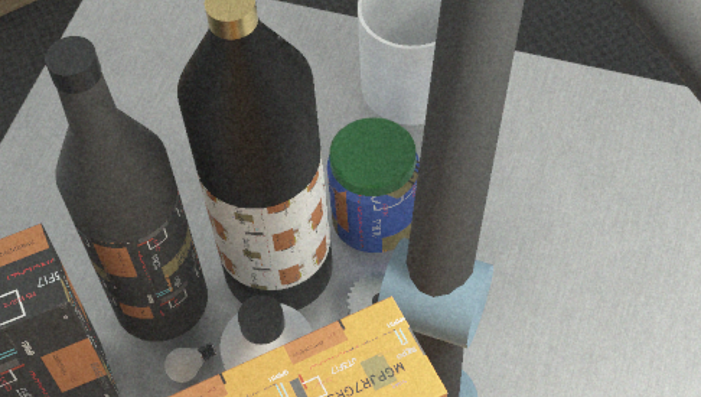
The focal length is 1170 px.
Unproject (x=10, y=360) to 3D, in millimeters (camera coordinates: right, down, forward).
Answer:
(-222, 106, 759)

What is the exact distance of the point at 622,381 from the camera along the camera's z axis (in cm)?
88.1

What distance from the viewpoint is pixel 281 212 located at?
80.3 cm

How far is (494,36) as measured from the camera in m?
0.56

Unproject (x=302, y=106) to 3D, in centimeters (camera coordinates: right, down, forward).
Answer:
(-3.0, -5.8, 73.7)

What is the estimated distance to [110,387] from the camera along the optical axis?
2.769ft

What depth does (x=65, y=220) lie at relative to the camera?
3.210 ft

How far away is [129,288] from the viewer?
840 millimetres

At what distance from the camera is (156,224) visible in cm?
78.9

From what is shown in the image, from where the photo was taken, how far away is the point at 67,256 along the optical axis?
959 millimetres

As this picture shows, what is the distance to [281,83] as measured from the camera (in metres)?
0.72
